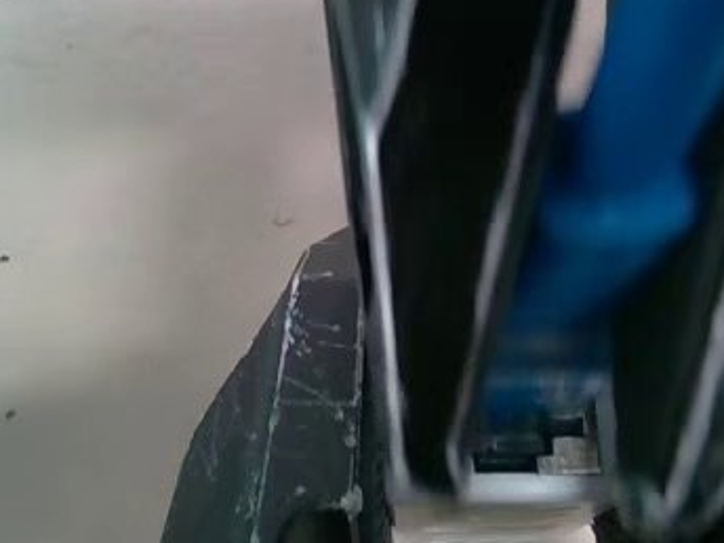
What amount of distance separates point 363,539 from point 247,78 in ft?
0.281

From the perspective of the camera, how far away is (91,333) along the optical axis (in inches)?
4.24

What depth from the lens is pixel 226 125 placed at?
0.411 feet

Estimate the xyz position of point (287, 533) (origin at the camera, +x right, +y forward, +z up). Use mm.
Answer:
(-5, 60, -18)

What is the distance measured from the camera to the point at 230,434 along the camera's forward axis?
0.066m

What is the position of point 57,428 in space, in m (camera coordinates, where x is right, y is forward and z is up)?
(-0.036, 0.102, -0.018)

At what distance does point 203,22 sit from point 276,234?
1.77 inches

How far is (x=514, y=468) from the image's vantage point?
7.0 cm

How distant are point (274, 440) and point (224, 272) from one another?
0.169 ft

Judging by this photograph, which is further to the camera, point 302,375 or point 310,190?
point 310,190

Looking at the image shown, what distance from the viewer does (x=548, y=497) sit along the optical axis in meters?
0.070

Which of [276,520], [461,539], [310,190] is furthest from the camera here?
[310,190]

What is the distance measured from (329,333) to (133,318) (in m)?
0.046

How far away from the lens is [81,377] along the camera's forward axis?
0.344ft

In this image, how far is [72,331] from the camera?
0.108 metres

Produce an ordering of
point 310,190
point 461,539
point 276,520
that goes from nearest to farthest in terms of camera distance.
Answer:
point 276,520 → point 461,539 → point 310,190

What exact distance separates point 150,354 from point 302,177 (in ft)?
0.107

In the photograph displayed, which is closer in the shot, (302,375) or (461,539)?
(302,375)

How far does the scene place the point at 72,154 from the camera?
0.402ft

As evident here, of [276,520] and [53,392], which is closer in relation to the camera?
[276,520]

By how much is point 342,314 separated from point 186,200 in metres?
0.053

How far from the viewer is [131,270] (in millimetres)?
112

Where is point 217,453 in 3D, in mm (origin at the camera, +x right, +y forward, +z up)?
(-11, 65, -14)
